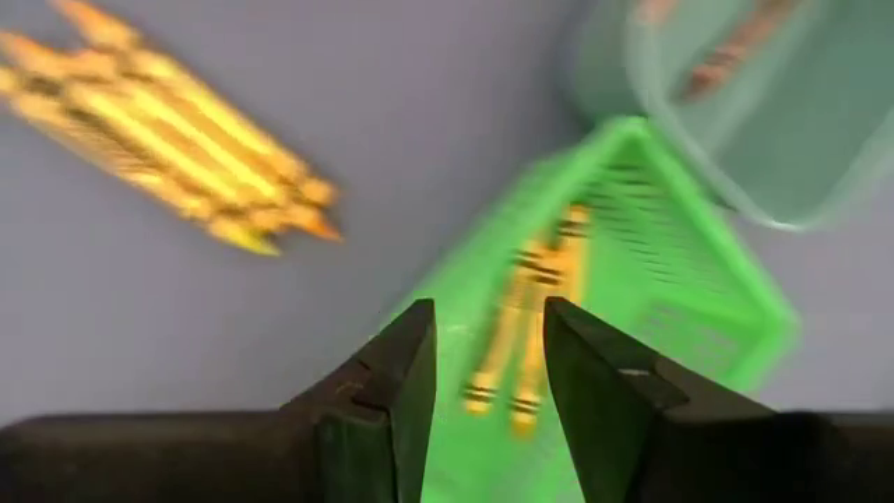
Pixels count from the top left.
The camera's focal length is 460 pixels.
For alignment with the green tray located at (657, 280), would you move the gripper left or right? right
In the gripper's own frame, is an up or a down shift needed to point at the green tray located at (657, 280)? down
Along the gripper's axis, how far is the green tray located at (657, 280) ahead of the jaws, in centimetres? 9
